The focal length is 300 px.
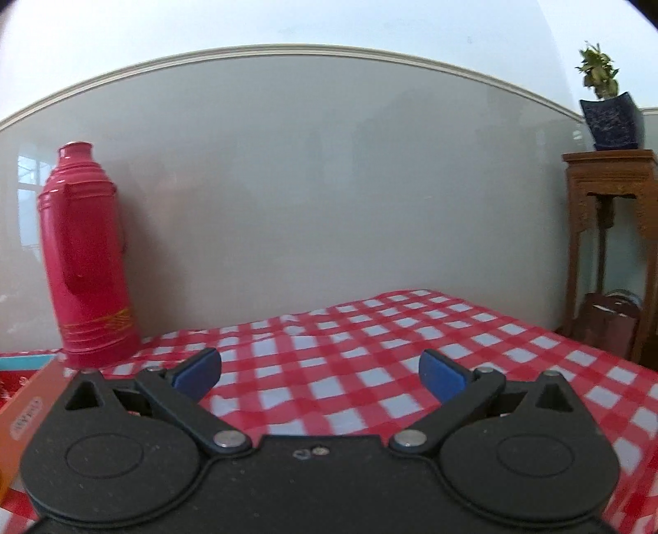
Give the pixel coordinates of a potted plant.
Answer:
(609, 119)

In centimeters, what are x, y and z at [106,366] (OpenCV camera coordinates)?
(-32.3, 13.2, 36.6)

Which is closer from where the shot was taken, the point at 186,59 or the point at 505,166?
the point at 186,59

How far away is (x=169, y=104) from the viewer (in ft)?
1.511

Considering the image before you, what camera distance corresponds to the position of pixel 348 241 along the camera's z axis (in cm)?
58.7

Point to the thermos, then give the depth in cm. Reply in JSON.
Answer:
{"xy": [86, 263], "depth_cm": 34.3}

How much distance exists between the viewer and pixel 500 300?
714 millimetres

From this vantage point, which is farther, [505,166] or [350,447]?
[505,166]

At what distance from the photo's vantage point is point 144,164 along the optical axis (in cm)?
46.8

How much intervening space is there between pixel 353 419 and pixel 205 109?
21.93 inches

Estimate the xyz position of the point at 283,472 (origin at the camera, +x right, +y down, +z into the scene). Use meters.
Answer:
(-0.007, 0.035, 0.048)

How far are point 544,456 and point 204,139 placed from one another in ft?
1.953

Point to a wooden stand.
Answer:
(604, 213)

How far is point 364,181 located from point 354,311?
0.254 metres

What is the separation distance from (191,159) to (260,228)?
0.608ft

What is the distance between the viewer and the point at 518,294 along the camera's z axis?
2.401 ft

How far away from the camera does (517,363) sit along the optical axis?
280 mm

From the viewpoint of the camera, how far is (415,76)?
22.39 inches

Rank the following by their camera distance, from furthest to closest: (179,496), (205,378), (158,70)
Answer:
(158,70), (205,378), (179,496)

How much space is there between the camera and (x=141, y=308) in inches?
19.82
